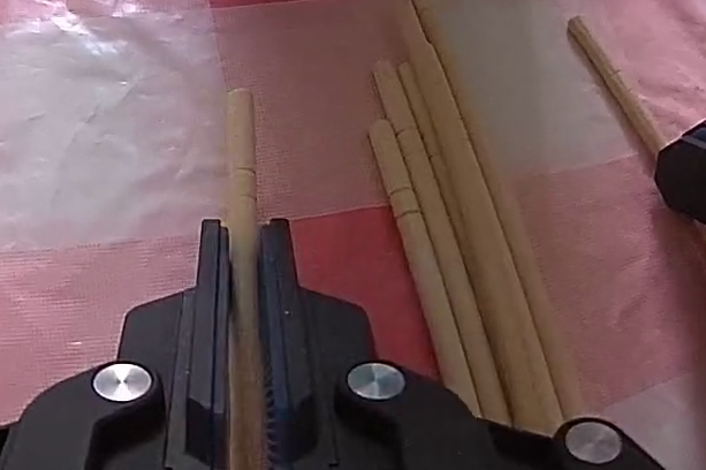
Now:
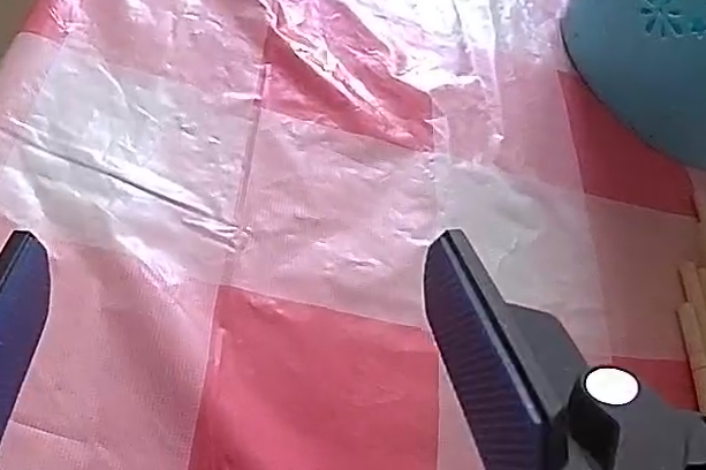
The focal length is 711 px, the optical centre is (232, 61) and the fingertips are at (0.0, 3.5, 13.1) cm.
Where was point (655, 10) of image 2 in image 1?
out of view
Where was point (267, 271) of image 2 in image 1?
out of view
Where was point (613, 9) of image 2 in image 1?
out of view
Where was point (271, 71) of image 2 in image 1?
out of view
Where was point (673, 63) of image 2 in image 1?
out of view
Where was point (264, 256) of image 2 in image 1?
out of view
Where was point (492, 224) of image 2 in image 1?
[63, 92]
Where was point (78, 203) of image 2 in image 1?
out of view
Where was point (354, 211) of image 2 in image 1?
out of view
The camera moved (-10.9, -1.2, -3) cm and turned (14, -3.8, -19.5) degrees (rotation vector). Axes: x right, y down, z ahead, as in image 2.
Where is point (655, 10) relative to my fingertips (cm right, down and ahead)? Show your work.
In image 1: out of view, so can't triangulate
Estimated depth ~ 20.8 cm
Right of the camera ~ 14.2 cm
Down from the camera ~ -1.7 cm
Offset = (right, down, depth) - fingertips = (14.2, -1.7, 20.8) - (0.0, 3.5, 13.1) = (14.2, -5.2, 7.7) cm
Would the fingertips close on that exact spot? no
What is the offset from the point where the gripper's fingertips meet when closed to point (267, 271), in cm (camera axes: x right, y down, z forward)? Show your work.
In image 1: out of view, so can't triangulate
Estimated depth ~ 16.1 cm
Right of the camera = (x - centre x) * depth / focal length = (267 - 232) * 16.1 / 711 = 0.8 cm
Down from the camera = (y - centre y) * depth / focal length = (271 - 61) * 16.1 / 711 = 4.8 cm
Offset = (right, down, depth) - fingertips = (0.8, 4.8, 16.1) - (0.0, 3.5, 13.1) = (0.8, 1.3, 3.0) cm
Would the fingertips close on that exact spot? no
